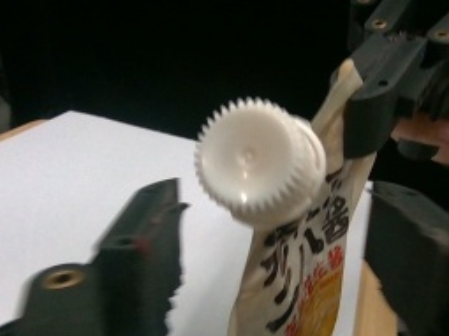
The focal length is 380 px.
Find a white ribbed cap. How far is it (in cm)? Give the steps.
Pixel: (259, 159)
Endpoints: (229, 212), (288, 114)
Size in the image = √((288 - 229)² + (212 - 114)²) = 114 px
Physical size ≈ 3.0 cm
Distance = focal length × physical size / size in the image = 380 × 3.0 / 114 = 10.0 cm
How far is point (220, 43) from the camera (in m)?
1.17
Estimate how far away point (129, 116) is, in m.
1.43
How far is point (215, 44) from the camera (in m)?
1.18
